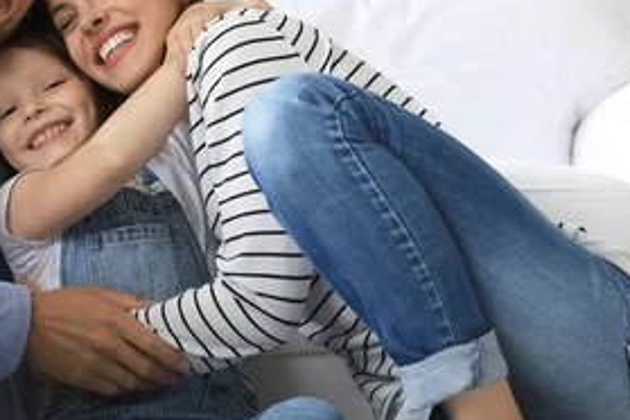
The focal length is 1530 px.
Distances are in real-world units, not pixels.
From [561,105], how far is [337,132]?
3.60ft

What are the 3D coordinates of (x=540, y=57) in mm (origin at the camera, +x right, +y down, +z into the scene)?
(336, -227, 2311)

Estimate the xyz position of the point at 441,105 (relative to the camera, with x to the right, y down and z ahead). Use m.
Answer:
(0.19, -0.16, 2.31)

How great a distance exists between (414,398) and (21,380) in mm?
556

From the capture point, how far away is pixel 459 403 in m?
1.25

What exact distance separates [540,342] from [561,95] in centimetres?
104

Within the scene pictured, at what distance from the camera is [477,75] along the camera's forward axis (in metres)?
2.32

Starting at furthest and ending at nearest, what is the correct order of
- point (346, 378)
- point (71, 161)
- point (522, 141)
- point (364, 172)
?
point (522, 141) → point (346, 378) → point (71, 161) → point (364, 172)

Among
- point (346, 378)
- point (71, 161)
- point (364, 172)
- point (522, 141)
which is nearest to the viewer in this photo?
point (364, 172)

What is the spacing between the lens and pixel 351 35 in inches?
92.9

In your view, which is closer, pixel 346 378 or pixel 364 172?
pixel 364 172

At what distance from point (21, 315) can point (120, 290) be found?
15cm

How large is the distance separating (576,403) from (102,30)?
61cm

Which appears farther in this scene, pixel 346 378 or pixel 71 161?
pixel 346 378

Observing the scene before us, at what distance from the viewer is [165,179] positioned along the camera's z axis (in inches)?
62.2

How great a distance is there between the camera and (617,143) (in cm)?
201

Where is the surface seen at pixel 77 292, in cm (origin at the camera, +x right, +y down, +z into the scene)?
(-23, 8, 146)

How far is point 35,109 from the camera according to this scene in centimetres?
158

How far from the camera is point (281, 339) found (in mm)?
1422

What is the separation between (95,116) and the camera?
159 centimetres

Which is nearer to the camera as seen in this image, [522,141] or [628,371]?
[628,371]

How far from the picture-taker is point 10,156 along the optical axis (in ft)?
5.16

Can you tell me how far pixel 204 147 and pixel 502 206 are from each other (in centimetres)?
30
